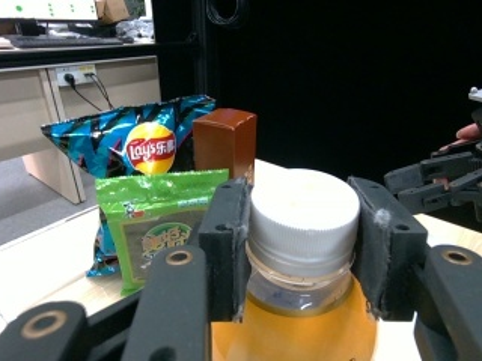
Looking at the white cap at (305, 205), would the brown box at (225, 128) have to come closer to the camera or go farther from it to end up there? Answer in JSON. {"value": "closer"}
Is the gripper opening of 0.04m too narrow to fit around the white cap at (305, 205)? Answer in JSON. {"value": false}
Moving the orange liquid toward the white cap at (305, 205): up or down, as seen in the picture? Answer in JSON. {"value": "up"}
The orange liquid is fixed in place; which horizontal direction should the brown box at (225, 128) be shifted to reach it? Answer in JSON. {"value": "right"}
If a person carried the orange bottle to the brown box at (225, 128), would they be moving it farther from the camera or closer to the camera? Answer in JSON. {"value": "farther"}
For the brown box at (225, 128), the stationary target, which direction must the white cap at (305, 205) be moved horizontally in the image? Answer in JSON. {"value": "left"}
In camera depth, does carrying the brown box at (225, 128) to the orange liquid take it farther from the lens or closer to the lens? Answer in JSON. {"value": "closer"}
